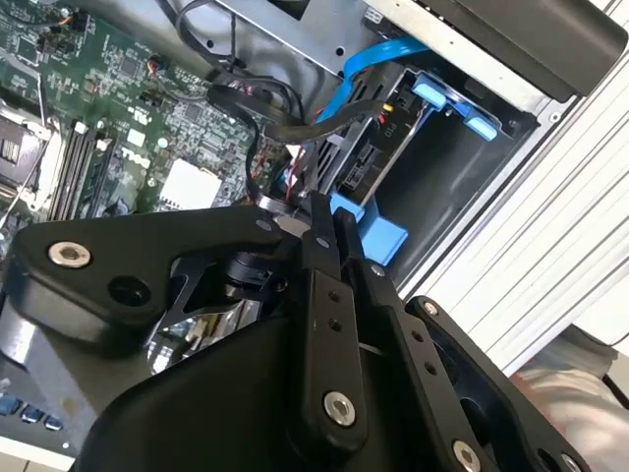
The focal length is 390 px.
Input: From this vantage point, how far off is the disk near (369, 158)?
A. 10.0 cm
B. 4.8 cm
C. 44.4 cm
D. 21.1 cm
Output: D
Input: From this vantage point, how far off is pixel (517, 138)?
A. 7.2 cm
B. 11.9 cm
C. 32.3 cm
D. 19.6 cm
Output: D
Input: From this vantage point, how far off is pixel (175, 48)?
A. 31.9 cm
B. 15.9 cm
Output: A
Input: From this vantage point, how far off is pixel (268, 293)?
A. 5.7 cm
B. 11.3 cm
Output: B
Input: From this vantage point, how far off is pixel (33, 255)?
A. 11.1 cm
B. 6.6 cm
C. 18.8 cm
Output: B
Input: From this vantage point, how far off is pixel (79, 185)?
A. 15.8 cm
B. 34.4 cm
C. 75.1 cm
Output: B
